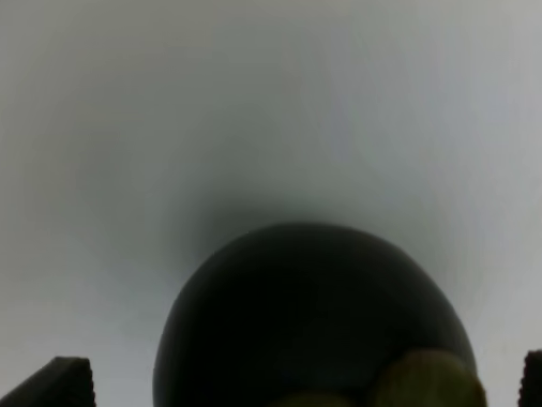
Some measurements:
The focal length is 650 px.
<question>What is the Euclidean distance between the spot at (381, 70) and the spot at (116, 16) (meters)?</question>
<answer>0.058 m</answer>
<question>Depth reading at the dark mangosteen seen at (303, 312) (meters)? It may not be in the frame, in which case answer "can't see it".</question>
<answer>0.109 m</answer>
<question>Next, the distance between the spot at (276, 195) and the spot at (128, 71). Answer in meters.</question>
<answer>0.042 m</answer>
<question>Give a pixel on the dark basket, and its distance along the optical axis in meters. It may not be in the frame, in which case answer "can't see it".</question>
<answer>can't see it</answer>
